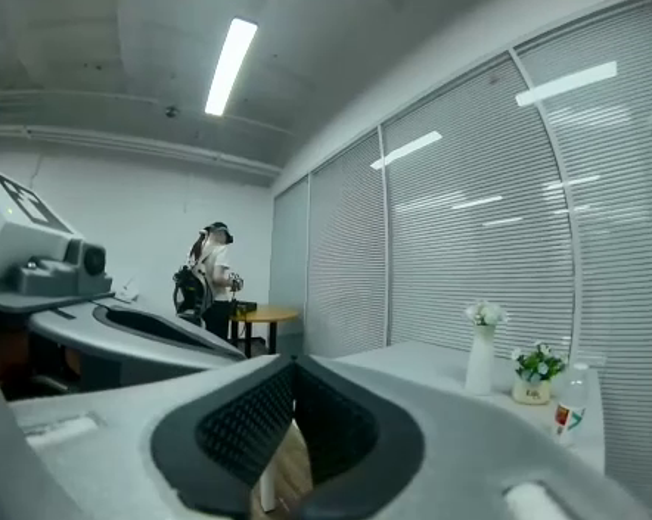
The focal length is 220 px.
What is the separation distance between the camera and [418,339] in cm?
139.7

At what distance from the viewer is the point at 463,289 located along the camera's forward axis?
1195mm

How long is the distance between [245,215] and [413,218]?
106.06 inches

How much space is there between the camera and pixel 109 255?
226.2cm

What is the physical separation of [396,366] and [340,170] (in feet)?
6.120

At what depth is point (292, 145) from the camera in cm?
308.6

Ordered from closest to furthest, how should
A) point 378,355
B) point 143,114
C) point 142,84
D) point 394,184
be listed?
point 378,355 → point 394,184 → point 142,84 → point 143,114

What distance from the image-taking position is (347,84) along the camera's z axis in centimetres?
212.0

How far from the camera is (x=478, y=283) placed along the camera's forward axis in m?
1.129

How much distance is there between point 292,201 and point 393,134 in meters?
1.695

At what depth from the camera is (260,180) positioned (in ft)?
11.631

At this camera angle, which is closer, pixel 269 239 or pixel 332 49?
pixel 332 49

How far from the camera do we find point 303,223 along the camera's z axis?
8.888 ft

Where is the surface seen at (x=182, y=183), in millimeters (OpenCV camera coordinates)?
(-2210, -1182, 2884)

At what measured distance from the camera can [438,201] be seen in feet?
4.399

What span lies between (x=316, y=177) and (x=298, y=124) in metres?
1.177

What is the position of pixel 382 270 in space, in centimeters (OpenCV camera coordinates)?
(43.1, 8.0, 168.5)

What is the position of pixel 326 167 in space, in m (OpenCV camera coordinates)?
(0.024, -1.045, 2.385)

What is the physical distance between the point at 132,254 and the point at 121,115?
222.0cm

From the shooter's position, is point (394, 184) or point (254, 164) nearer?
point (394, 184)

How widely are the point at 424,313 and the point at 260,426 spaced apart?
4.877 ft

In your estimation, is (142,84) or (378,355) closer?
(378,355)

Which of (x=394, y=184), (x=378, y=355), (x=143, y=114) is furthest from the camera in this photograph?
(x=143, y=114)
